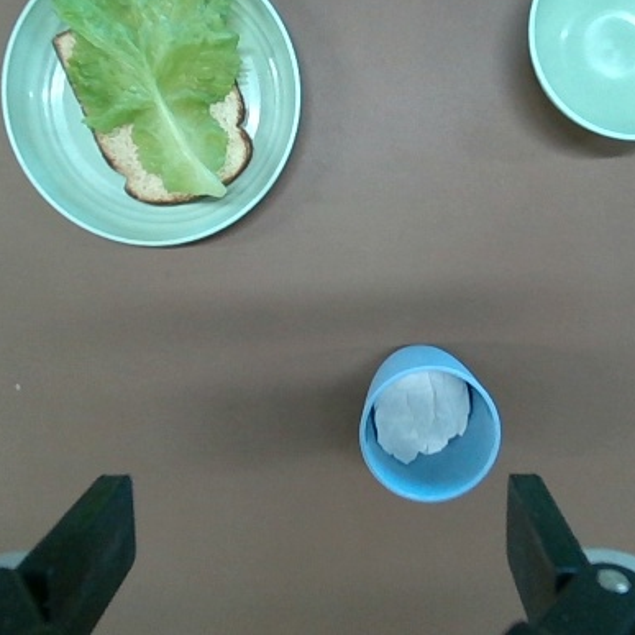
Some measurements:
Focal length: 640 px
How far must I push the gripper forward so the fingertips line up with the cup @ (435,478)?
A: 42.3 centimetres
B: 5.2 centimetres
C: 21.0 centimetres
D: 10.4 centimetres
C: 21.0 centimetres
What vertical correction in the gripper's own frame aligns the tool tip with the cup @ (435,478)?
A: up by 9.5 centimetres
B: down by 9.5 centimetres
B: down by 9.5 centimetres
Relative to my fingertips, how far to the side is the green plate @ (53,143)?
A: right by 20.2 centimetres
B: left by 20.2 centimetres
B: left by 20.2 centimetres
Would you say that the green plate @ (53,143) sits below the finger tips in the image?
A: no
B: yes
A: no
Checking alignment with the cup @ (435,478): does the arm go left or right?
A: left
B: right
B: right
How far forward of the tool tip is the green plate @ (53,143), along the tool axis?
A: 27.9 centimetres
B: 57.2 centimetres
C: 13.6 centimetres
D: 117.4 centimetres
A: 27.9 centimetres
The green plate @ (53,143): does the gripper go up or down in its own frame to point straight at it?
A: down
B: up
B: up
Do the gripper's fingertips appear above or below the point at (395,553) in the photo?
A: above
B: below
A: above
